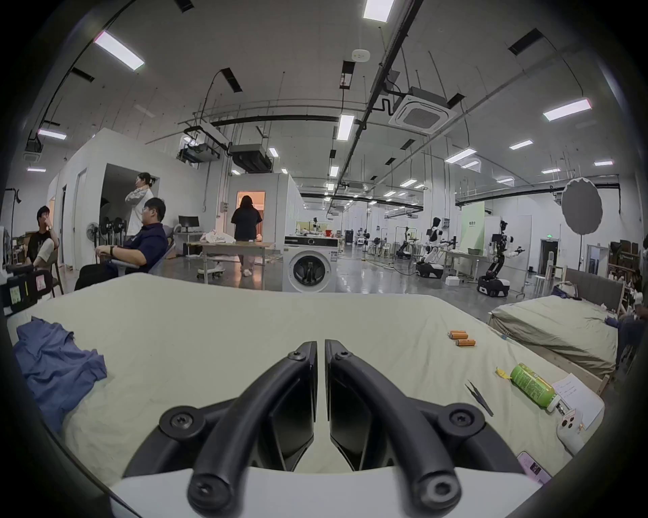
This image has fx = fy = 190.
Query: which one closer to camera, the spot at [293, 188] or the spot at [219, 160]? Tell me briefly.
Result: I'd say the spot at [219, 160].
Query: What's the depth to the spot at [388, 240] (m)? Tell me briefly.
Result: Around 7.86 metres.
Query: camera to the spot at [442, 269] distance pls
Measure in m. Tell me briefly.
Result: It's 4.26 metres away.
